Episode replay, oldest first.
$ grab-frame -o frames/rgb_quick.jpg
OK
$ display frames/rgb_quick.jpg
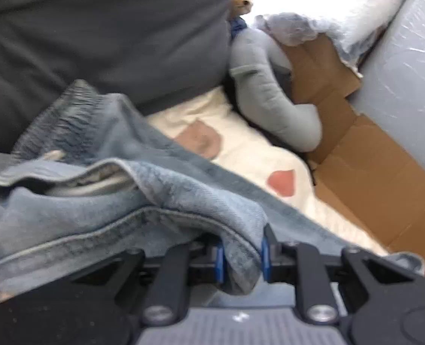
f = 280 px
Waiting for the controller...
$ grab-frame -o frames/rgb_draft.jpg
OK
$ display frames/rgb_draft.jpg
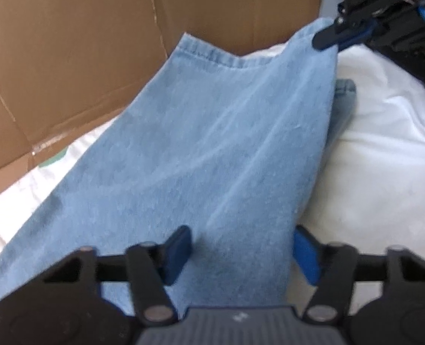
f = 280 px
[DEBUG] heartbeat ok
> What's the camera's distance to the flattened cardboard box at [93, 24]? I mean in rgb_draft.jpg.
From the lens, the flattened cardboard box at [93, 24] is about 29.7 centimetres away.
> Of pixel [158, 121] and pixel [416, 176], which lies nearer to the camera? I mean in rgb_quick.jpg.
For pixel [158, 121] versus pixel [416, 176], closer to the camera is pixel [158, 121].
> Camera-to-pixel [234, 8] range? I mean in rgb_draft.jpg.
From the lens, pixel [234, 8] is about 33.3 centimetres away.
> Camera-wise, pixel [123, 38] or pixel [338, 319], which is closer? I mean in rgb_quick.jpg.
Of pixel [123, 38] and pixel [338, 319], the camera is closer to pixel [338, 319].
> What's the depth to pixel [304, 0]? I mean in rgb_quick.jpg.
Measured from the camera, pixel [304, 0] is 56.9 centimetres away.
